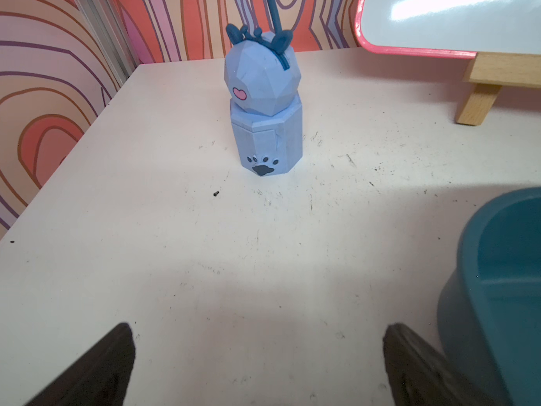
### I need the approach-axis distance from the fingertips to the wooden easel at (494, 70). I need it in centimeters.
15.2

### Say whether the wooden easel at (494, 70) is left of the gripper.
No

